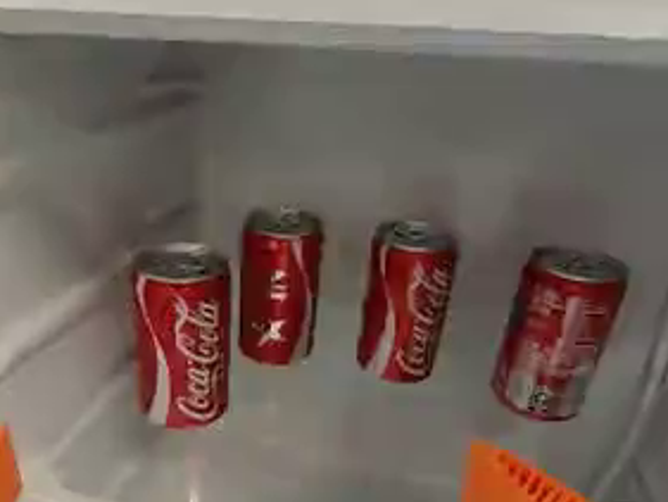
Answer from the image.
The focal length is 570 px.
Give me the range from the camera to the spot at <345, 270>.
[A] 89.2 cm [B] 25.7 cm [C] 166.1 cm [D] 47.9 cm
D
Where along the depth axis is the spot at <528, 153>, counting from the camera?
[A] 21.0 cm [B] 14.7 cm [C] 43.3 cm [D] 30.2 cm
C
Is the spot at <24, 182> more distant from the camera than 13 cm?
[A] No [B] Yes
B
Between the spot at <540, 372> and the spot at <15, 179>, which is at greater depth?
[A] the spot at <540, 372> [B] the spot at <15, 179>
A
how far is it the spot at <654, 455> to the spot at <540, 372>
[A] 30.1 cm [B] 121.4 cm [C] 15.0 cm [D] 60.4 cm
C
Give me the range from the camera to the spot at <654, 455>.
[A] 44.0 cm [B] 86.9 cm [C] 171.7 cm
A
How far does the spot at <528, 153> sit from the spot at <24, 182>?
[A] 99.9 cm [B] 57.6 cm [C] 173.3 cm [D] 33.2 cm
D
